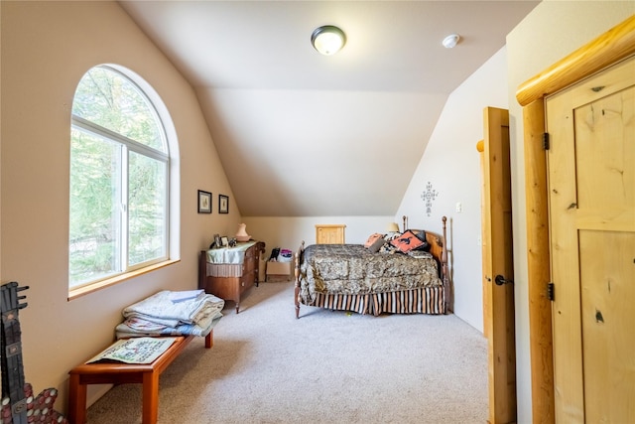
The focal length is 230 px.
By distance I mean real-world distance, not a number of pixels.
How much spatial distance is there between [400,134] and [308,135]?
4.48 ft

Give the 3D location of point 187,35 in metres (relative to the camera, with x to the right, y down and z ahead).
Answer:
(-1.10, -1.49, 1.98)

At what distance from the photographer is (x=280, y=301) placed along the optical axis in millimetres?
3445

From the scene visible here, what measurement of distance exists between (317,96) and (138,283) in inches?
108

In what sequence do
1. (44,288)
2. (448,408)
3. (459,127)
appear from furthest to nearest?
1. (459,127)
2. (448,408)
3. (44,288)

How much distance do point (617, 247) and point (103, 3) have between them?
3102 mm

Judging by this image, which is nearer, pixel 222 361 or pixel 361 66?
pixel 222 361

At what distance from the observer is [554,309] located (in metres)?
1.05

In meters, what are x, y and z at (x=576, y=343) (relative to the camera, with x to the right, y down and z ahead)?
(1.07, 0.54, 0.96)

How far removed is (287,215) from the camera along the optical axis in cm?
505

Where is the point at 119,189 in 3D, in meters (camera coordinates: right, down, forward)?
(-1.63, -0.19, 1.92)

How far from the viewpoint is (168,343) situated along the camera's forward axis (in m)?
1.62

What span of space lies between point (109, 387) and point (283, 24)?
297 cm

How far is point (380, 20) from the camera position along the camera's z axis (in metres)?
1.78

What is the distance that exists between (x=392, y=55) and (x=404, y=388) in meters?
2.78

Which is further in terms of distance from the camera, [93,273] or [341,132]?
[341,132]

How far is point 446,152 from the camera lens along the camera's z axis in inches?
121

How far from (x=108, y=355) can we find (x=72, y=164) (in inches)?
48.7

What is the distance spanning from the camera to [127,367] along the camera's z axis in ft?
4.50

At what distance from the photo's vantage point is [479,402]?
1.56 m

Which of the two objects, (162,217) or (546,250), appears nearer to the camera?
(546,250)

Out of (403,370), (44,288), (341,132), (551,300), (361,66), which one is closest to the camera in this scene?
(551,300)

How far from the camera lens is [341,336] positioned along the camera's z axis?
2.43m
